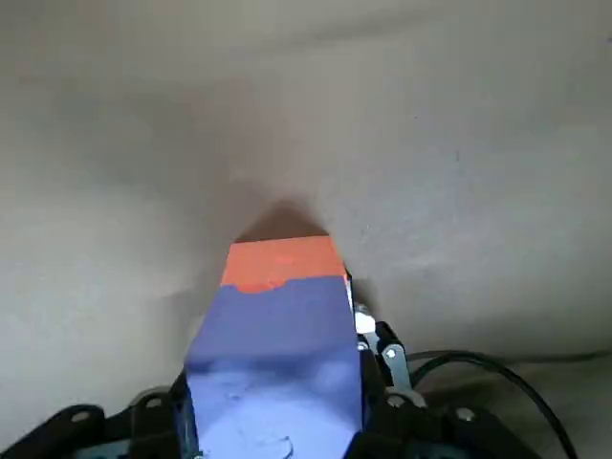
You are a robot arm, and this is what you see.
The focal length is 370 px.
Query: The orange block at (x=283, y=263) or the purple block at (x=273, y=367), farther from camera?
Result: The orange block.
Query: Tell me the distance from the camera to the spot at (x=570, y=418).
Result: 0.298 metres.
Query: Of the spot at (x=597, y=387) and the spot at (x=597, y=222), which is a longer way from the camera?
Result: The spot at (x=597, y=387).
